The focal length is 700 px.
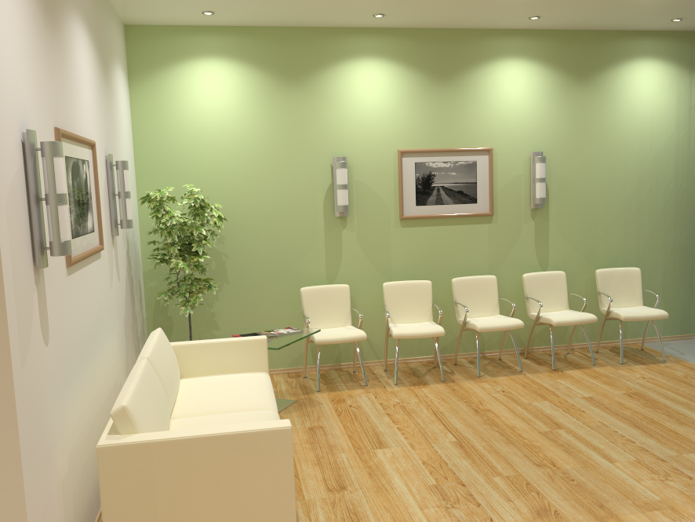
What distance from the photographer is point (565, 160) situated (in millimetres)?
7254

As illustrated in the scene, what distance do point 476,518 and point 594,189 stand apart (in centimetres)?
457

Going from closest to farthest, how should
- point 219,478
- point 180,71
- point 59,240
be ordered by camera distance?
point 59,240, point 219,478, point 180,71

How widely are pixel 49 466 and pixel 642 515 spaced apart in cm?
303

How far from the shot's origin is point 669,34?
24.0ft

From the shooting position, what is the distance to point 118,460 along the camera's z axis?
10.2 feet

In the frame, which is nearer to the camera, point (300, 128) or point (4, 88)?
point (4, 88)

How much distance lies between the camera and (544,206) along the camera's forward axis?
23.8 feet

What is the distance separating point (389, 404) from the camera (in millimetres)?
5838

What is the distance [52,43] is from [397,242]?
4.09 metres

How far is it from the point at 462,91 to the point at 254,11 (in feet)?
7.27

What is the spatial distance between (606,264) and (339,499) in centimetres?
461

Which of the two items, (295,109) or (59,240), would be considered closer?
(59,240)

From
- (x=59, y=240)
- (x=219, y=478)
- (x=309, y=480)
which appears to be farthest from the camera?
(x=309, y=480)

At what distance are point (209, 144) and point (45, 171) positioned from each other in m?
3.74

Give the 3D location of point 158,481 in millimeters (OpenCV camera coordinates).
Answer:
(-859, 1000, 3165)

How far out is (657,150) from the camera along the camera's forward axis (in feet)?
24.4

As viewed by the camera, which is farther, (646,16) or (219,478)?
(646,16)

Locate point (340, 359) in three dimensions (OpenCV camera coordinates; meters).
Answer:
(-0.07, 1.00, 7.05)

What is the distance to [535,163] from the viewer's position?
7083 mm

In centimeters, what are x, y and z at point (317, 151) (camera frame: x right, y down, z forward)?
(-29, -106, 680)

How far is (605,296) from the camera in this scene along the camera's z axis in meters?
7.20

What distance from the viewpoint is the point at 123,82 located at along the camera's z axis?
611cm
